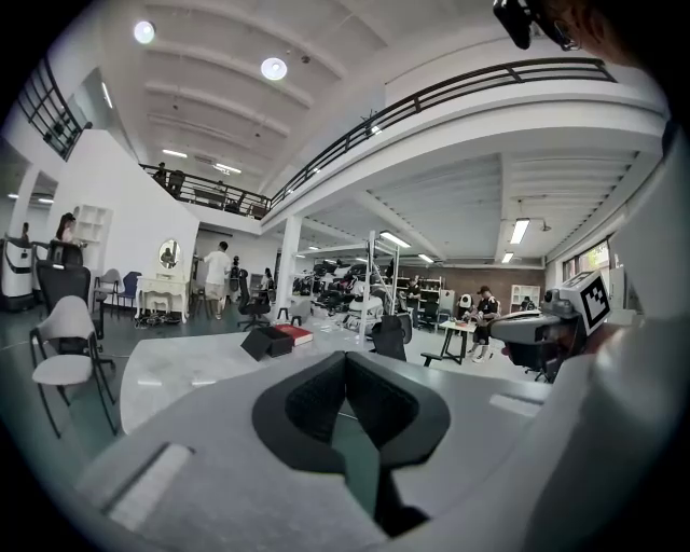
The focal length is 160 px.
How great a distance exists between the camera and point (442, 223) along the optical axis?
3.257 meters

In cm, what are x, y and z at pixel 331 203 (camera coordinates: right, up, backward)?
(-19.6, 114.5, -257.8)

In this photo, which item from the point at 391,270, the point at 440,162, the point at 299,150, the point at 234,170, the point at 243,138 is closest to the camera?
the point at 440,162

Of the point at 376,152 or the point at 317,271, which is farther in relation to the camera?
the point at 317,271

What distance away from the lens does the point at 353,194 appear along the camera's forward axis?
7.417ft

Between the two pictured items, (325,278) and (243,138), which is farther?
(243,138)

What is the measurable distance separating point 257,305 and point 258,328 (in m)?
2.408

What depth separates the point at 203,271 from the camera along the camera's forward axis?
4.283 meters

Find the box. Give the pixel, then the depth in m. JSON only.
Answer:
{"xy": [267, 342], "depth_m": 0.736}

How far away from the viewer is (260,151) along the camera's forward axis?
5.682 m

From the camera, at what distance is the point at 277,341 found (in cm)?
74.9

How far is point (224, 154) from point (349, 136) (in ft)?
23.240

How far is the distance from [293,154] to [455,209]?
4.920 m

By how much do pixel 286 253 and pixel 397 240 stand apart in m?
2.497

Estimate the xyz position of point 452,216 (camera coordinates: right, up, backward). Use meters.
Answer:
(2.208, 1.135, -2.847)

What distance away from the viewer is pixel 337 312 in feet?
6.715

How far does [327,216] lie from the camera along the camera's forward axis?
381.8cm

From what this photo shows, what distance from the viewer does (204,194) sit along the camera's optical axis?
3948 mm
